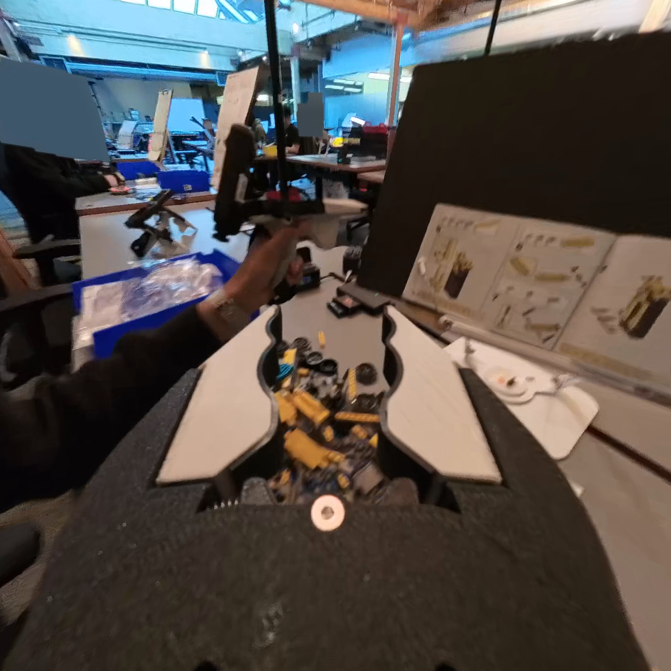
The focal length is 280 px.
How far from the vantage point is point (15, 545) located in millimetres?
343

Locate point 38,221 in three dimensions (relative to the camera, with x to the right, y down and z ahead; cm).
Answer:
(-185.0, -71.1, 175.4)

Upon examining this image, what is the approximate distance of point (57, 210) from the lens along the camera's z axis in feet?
5.681

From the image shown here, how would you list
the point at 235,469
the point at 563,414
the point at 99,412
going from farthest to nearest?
the point at 563,414 → the point at 99,412 → the point at 235,469

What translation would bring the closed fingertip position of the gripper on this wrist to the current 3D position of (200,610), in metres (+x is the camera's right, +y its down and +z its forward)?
(-0.020, 0.054, -0.112)

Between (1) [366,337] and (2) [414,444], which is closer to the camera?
(2) [414,444]

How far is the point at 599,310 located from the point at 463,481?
31.9 centimetres

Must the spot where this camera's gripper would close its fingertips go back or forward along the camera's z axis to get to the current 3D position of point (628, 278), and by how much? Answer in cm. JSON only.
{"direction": "forward", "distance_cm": 10.8}

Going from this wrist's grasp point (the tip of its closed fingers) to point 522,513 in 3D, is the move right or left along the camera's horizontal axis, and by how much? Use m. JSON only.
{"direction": "right", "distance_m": 0.037}

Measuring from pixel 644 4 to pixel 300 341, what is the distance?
698.0cm

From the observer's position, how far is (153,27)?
4.519 metres

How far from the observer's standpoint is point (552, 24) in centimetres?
443.7

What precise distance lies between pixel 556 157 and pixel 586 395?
1.178 ft

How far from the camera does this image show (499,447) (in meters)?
0.068

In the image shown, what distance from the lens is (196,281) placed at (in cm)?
55.2

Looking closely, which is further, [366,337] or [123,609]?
[366,337]

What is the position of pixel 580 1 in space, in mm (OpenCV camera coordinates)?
(3610, -4930, 4152)

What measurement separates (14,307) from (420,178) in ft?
3.581

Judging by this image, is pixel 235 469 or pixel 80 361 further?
pixel 80 361

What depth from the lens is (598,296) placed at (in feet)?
0.908

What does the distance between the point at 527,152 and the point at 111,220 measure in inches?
67.92

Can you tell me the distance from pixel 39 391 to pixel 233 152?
12.72 inches

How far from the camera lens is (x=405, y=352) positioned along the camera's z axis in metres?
0.101

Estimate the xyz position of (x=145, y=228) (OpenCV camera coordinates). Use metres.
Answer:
(-0.647, -0.363, 0.957)

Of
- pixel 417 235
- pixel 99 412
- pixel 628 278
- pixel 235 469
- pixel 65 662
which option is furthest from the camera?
pixel 417 235

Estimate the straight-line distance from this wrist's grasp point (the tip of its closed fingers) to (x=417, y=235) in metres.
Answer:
0.287

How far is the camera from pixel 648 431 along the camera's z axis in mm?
396
